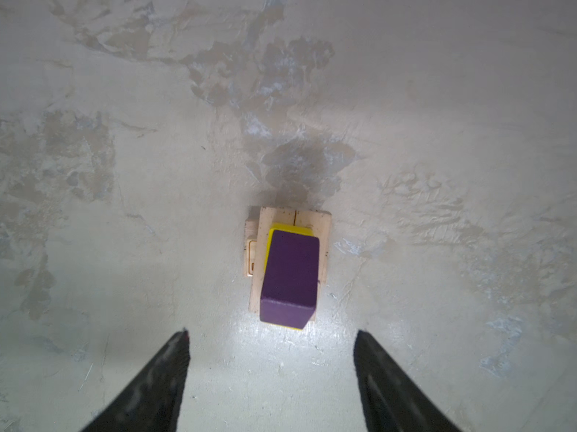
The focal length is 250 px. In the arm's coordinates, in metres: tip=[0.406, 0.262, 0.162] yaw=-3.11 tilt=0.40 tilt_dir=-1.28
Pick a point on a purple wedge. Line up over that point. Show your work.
Purple wedge: at (290, 274)
Spot straight below the gripper: (276, 306)
Error right in the picture ≈ 0.006 m
Error up in the picture ≈ 0.013 m
Picture right, in the arm's axes = (cos(yaw), sin(yaw)) = (cos(-3.11), sin(-3.11)) = (-1.000, -0.032)
Picture up, in the arm's axes = (-sin(yaw), cos(yaw)) = (0.032, -1.000)
Move = error right × picture right + error up × picture up = 0.006 × (-1.000, -0.032) + 0.013 × (0.032, -1.000) = (-0.006, -0.013) m
Target = tip + move = (0.406, 0.262) + (-0.006, -0.013) = (0.400, 0.249) m
Distance to move = √((-0.006)² + (-0.013)²) = 0.014 m
Already lined up (within 0.02 m)? 0.014 < 0.02, so yes
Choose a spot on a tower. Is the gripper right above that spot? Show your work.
Tower: at (304, 217)
Spot straight below the gripper: (276, 306)
Error right in the picture ≈ 0.016 m
Error up in the picture ≈ 0.039 m
Picture right, in the arm's axes = (cos(yaw), sin(yaw)) = (cos(-3.11), sin(-3.11)) = (-1.000, -0.032)
Picture up, in the arm's axes = (-sin(yaw), cos(yaw)) = (0.032, -1.000)
Move = error right × picture right + error up × picture up = 0.016 × (-1.000, -0.032) + 0.039 × (0.032, -1.000) = (-0.015, -0.040) m
Target = tip + move = (0.406, 0.262) + (-0.015, -0.040) = (0.391, 0.222) m
Distance to move = √((-0.015)² + (-0.040)²) = 0.043 m
Lined up (within 0.02 m)? 0.043 ≥ 0.02, so no
